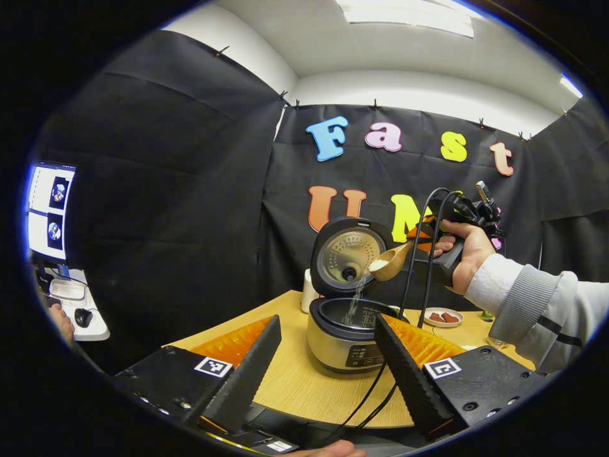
Query: What is the distance between the camera and the worktop @ (287, 374) (millimeters)? Digits only.
Result: 334
Query: What's the distance to the rice cooker @ (340, 346) from the camera position (millimeters)? Digits only.
Result: 325
Query: how far apart the worktop @ (287, 374) and the spot at pixel (292, 214)
Measure in millimeters. Digits only.
Result: 889
Query: Looking at this photo, what's the depth of the spot at pixel (469, 147) (millimeters)? Digits only.
Result: 854
Query: What's the distance from my viewpoint to the spot at pixel (297, 273) (millimeters)? Digits only.
Result: 1064
Query: Range to the spot at pixel (292, 214) (millimeters)? Digits only.
Result: 1101
Query: How far apart are the rice cooker @ (340, 346) and the spot at pixel (424, 103) in real space, point to point (millimeters)? Digits only.
Result: 1744
Query: Which sits in front relative to the camera, the spot at pixel (179, 242) or the spot at pixel (457, 123)?
Result: spot at pixel (179, 242)
